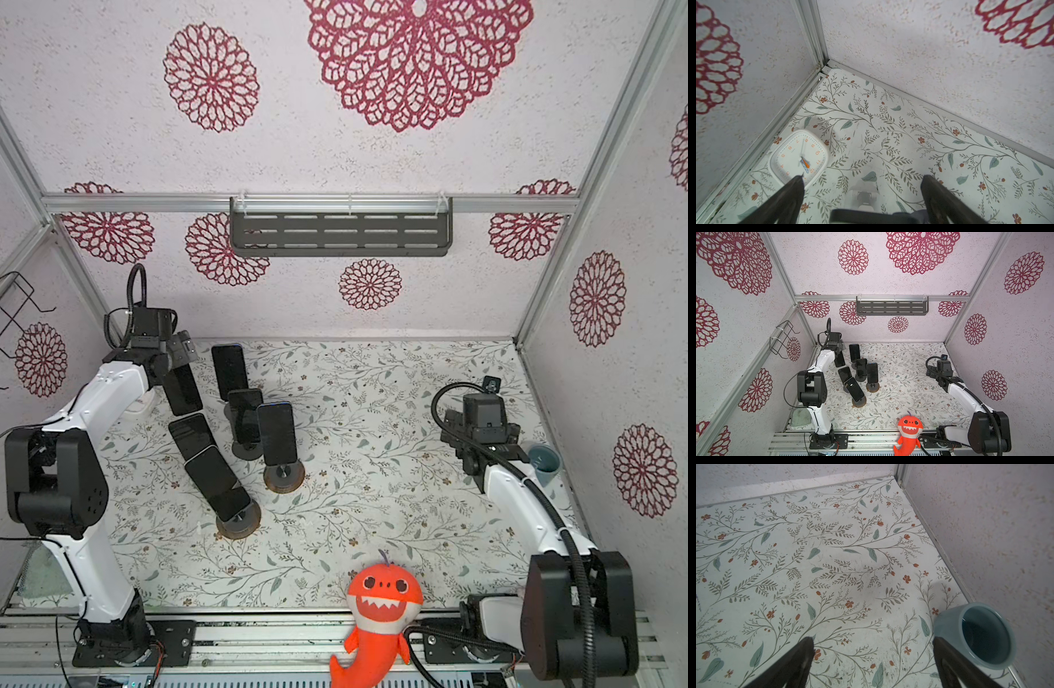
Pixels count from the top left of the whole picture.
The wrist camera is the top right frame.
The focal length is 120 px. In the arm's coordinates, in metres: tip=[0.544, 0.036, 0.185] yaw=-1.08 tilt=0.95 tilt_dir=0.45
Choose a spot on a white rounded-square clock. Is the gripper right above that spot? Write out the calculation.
White rounded-square clock: pixel (798, 155)
Going straight down, the gripper lands at: (862, 181)
Error right in the image ≈ -0.121 m
Error up in the image ≈ 0.041 m
Image right, in the arm's axes = (cos(yaw), sin(yaw)) = (cos(-1.08), sin(-1.08)) = (0.471, -0.882)
Image up, in the arm's axes = (-sin(yaw), cos(yaw)) = (0.882, 0.471)
Move = error right · image right + error up · image up = -0.121 · (0.471, -0.882) + 0.041 · (0.882, 0.471) = (-0.021, 0.126) m
Goal = tip + move = (0.544, 0.036) + (-0.021, 0.126) = (0.523, 0.162) m
Length of the move = √((-0.021)² + 0.126²) = 0.128 m
Lined up (within 0.02 m)? 0.128 ≥ 0.02, so no
